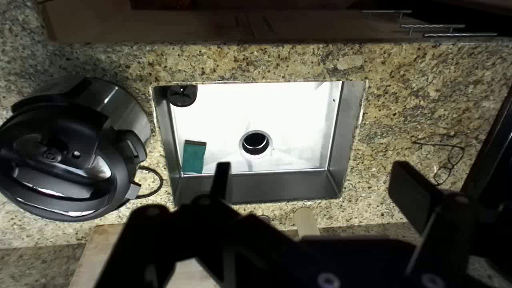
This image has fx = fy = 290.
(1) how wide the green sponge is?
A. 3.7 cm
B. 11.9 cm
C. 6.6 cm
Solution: C.
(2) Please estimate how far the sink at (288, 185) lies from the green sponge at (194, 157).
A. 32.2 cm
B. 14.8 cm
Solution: A.
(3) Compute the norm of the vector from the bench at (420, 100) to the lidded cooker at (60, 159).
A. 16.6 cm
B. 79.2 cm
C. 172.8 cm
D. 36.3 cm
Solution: B.
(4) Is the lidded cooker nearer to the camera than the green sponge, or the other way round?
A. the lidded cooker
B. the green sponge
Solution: A.
